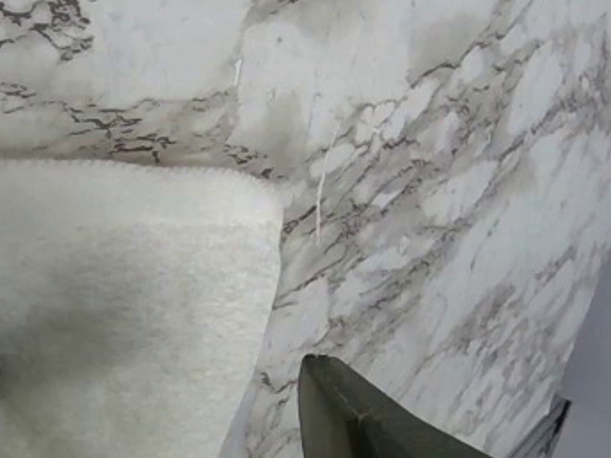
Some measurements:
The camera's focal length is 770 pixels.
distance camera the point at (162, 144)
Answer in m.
about 0.171 m

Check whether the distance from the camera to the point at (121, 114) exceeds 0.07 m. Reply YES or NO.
YES

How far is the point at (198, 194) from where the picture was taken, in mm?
about 165 mm

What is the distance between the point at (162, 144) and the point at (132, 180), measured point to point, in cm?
about 2.4 cm

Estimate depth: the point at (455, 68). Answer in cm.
about 29.7 cm

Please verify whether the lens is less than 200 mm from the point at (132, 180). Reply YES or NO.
YES

